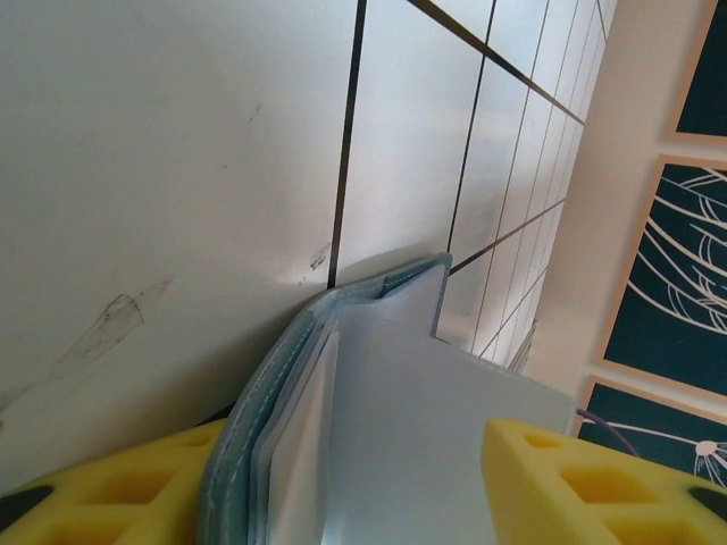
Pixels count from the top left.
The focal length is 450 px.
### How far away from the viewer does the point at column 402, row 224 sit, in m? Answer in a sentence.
The distance from the camera to the point at column 402, row 224 is 0.158 m.

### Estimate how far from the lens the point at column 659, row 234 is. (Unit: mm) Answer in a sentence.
The range from the camera to the point at column 659, row 234 is 636 mm.

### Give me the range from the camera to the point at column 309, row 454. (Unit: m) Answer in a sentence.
The point at column 309, row 454 appears at a camera distance of 0.103 m.

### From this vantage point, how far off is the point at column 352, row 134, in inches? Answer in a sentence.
The distance between the lens and the point at column 352, row 134 is 4.5 in.

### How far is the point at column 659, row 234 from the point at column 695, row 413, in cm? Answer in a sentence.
The point at column 659, row 234 and the point at column 695, row 413 are 27.5 cm apart.

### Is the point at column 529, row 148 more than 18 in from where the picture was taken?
no

